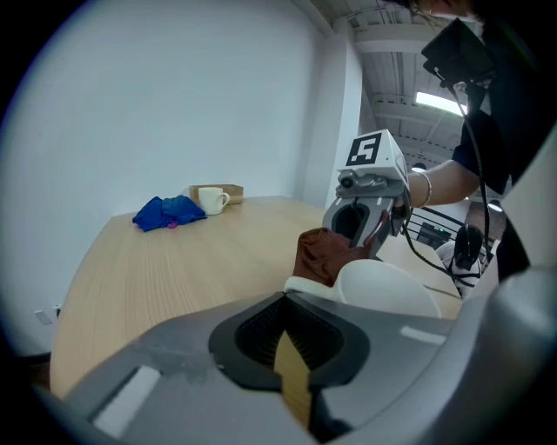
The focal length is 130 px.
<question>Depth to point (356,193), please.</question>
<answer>It's 0.171 m away.</answer>
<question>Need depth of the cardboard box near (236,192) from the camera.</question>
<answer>The cardboard box near (236,192) sits about 0.543 m away.</answer>
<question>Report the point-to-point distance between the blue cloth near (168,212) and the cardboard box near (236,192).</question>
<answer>Around 0.288 m.</answer>
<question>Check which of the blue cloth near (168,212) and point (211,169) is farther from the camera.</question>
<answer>Probably point (211,169).</answer>
